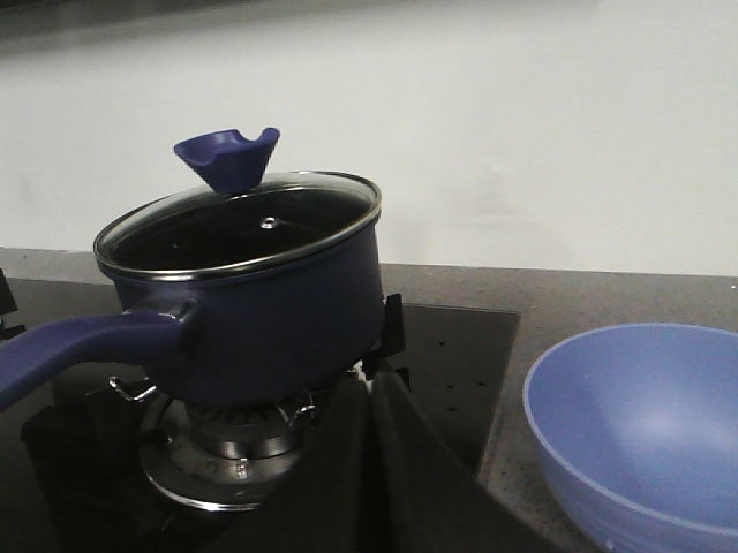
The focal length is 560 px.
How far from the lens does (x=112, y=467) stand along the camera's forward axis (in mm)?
366

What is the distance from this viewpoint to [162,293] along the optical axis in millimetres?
282

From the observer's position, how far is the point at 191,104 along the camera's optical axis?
623 millimetres

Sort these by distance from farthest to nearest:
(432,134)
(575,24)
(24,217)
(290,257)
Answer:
(24,217), (432,134), (575,24), (290,257)

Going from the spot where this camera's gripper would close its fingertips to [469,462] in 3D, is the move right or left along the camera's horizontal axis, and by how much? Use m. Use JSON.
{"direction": "right", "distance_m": 0.056}

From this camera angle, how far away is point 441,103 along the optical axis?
55.0cm

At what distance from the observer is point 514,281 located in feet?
1.82

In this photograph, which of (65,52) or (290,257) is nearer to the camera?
(290,257)

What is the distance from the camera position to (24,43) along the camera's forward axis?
2.124 feet

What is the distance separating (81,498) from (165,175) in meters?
0.41

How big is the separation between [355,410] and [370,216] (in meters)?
0.23

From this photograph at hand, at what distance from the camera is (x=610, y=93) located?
506mm

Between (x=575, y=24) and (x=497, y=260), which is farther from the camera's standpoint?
(x=497, y=260)

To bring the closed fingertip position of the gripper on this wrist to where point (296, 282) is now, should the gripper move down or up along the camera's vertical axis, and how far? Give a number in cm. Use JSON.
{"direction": "up", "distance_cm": 2.2}

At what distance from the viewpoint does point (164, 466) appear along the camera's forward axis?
0.35 metres

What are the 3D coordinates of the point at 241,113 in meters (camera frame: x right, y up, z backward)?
(-0.143, 0.163, -0.612)

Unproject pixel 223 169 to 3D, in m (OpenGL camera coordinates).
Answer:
(-0.086, 0.055, -0.325)

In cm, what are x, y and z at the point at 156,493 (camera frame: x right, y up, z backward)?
(-13.0, -13.7, -34.0)

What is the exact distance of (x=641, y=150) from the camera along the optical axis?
1.697ft

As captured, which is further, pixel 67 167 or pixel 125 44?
pixel 67 167

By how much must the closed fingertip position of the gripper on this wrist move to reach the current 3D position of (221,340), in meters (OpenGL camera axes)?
(-0.078, -0.007, -0.171)

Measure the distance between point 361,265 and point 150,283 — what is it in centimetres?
11.2

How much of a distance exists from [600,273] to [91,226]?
61.5 centimetres

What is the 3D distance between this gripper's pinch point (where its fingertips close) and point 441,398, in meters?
0.28

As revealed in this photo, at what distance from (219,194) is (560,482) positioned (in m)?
0.25

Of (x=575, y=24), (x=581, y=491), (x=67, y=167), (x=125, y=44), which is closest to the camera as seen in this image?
(x=581, y=491)

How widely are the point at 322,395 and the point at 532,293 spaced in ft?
0.85
